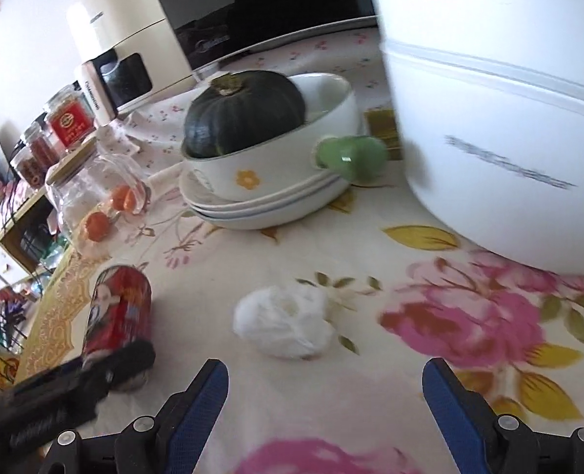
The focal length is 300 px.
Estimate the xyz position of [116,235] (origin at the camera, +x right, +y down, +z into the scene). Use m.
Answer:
(-0.235, -0.011, 0.353)

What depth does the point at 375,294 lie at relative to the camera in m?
0.17

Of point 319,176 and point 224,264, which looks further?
point 224,264

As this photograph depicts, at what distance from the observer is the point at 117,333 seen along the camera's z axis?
15.6cm

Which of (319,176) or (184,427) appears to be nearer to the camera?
(184,427)

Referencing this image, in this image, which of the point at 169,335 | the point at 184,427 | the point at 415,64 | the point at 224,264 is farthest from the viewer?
the point at 224,264

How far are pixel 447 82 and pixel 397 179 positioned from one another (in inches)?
5.16

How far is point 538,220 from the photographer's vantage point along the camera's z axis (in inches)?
4.40

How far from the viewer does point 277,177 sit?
0.654 feet

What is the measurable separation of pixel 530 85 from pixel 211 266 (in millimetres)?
237

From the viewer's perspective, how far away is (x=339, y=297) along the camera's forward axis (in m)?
0.17

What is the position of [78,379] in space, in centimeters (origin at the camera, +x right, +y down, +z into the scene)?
(-10.7, 6.2, 10.7)

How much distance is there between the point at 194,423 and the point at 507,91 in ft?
0.54

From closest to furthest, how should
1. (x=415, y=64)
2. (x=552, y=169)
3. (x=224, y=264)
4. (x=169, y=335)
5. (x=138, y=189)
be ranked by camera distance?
(x=552, y=169) → (x=415, y=64) → (x=169, y=335) → (x=224, y=264) → (x=138, y=189)

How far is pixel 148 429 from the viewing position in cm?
6.4

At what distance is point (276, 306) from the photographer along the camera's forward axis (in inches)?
5.55

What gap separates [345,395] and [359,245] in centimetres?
10.1

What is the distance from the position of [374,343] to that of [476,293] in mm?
67

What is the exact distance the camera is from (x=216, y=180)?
0.694 ft

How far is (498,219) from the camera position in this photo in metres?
0.13

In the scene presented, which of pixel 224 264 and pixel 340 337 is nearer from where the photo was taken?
pixel 340 337

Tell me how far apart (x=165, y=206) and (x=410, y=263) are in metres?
0.29

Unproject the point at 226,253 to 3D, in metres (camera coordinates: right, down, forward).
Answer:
(-0.054, 0.013, 0.241)
